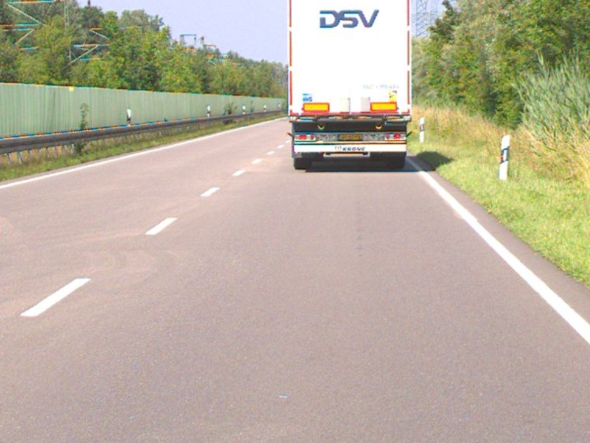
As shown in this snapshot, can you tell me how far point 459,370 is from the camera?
50.0 feet

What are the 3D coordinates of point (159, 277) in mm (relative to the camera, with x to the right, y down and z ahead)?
(-1156, 473, 23073)

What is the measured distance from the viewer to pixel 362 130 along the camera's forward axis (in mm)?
55314

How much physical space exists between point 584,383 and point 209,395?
6.86 feet

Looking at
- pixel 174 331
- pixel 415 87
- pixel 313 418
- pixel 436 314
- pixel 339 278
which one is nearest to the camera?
pixel 313 418

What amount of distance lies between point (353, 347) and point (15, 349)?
2072mm

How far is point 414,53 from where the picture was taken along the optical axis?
55.0m

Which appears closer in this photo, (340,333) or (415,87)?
(340,333)

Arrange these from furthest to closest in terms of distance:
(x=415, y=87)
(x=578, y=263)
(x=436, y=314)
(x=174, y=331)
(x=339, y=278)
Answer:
(x=415, y=87) > (x=578, y=263) > (x=339, y=278) > (x=436, y=314) > (x=174, y=331)

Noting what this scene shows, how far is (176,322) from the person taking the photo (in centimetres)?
1846

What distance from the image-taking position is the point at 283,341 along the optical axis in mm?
17090

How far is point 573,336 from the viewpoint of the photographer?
17336 millimetres

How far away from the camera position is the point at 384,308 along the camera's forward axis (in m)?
19.5

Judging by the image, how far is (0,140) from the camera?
52496 mm

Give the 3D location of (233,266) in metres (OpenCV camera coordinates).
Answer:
(-0.56, 0.40, 24.55)

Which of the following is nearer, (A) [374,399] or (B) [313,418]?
(B) [313,418]

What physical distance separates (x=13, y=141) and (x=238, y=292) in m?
34.3

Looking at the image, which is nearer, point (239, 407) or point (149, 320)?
point (239, 407)

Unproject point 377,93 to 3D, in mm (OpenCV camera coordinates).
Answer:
(1695, -2598, 55091)

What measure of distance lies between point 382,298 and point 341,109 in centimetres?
3492

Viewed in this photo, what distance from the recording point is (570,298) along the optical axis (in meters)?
20.7

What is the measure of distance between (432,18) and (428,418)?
140 ft

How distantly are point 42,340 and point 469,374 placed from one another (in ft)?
10.6
